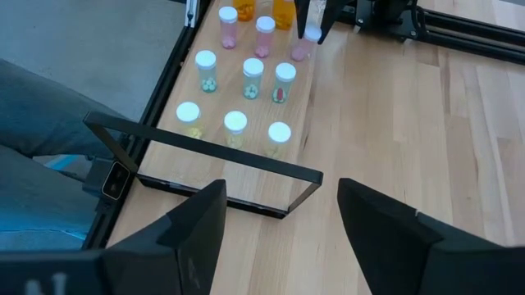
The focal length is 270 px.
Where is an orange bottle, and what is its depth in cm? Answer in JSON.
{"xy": [248, 11], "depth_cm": 45.4}
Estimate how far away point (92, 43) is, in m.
1.49
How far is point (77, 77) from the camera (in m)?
1.39
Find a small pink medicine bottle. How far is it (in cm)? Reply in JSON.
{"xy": [265, 25], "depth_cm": 37.8}
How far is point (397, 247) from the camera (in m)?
0.07
